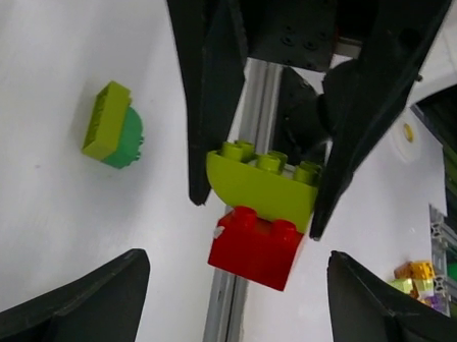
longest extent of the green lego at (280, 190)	46 mm
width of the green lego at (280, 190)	23 mm
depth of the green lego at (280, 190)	159 mm
